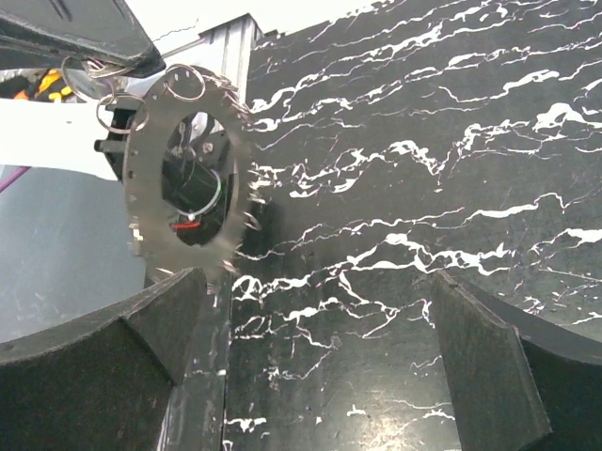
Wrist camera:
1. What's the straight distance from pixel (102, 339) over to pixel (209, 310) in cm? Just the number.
37.6
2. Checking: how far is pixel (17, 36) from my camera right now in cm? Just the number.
17.4
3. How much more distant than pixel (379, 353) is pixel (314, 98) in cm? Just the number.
16.5
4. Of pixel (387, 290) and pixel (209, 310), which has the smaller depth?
pixel (387, 290)
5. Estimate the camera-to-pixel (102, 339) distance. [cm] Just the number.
8.7
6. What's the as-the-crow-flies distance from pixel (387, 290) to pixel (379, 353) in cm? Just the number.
5.7
